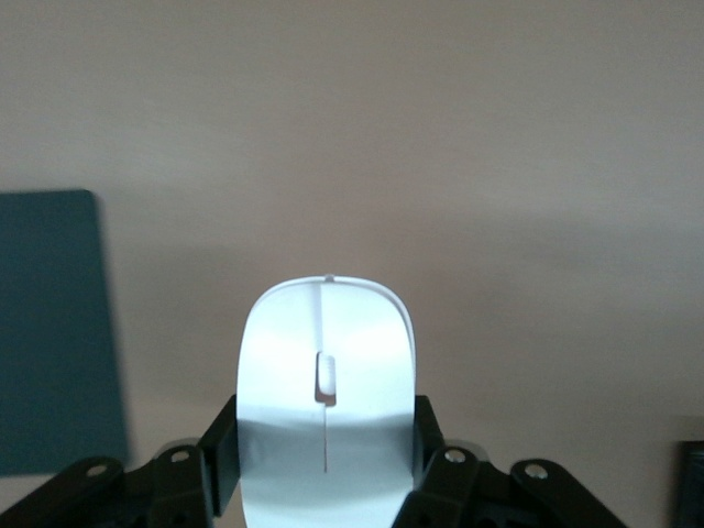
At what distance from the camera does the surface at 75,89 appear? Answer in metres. 0.275 metres
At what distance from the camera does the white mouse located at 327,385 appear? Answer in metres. 0.135 metres
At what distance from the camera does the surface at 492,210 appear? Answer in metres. 0.290 metres
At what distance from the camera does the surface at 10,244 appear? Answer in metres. 0.288 metres
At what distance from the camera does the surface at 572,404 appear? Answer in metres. 0.312 metres
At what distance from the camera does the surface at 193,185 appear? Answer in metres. 0.285 metres
